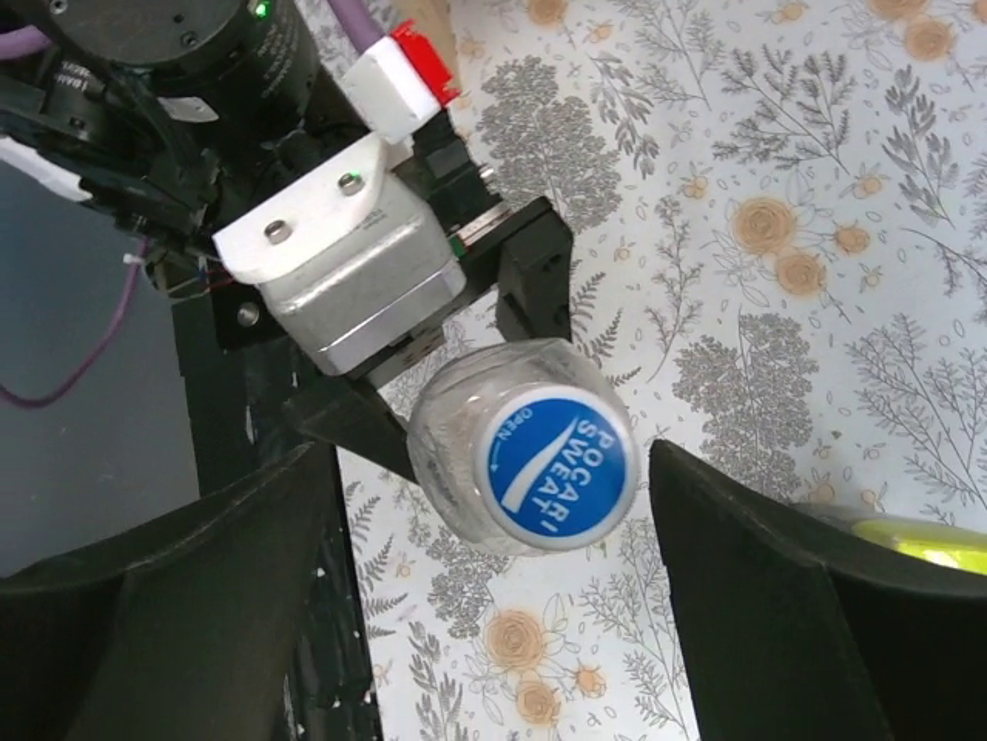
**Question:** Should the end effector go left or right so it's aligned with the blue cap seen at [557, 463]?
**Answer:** Right

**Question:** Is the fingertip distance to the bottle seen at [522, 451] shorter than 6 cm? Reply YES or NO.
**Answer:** YES

